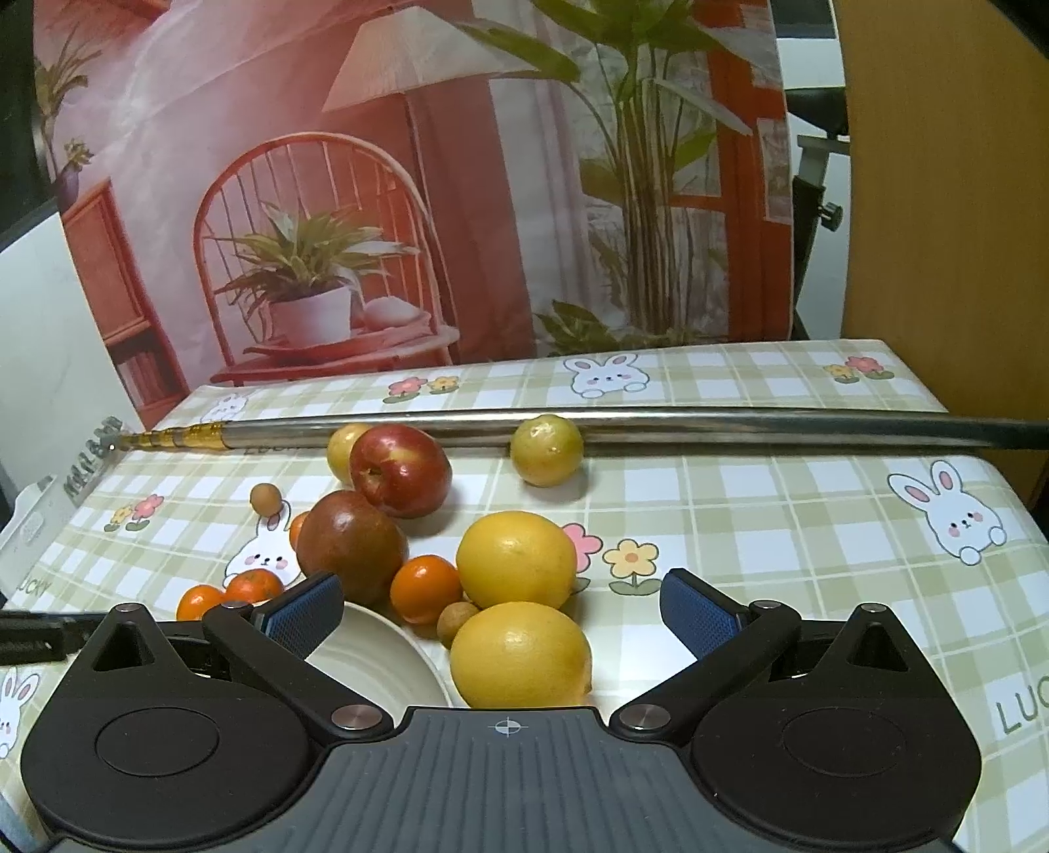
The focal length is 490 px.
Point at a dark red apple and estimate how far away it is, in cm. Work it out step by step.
Location: (398, 466)
Edge pixels: (356, 440), (444, 499)
Span in pixels = √((444 - 356)² + (499 - 440)²) = 106 px
Real span ≈ 7.2 cm
Depth = focal length · real span / span in pixels = 490 · 7.2 / 106 = 33.3 cm
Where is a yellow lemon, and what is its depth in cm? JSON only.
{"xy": [518, 653], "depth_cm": 19.0}
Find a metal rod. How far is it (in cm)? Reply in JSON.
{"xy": [828, 430], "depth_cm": 30.7}
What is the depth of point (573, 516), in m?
0.317
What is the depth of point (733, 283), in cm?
63.3
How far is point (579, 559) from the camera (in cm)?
28.7
